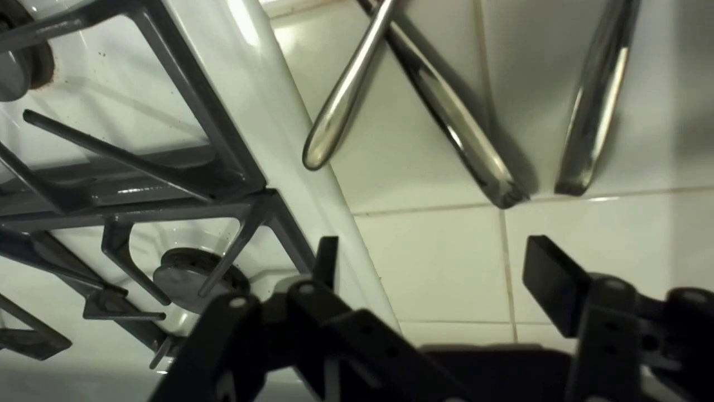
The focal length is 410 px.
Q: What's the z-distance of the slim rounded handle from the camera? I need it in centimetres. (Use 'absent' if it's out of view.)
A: 18.8 cm
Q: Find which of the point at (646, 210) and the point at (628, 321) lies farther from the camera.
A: The point at (646, 210)
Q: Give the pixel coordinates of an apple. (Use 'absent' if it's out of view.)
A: absent
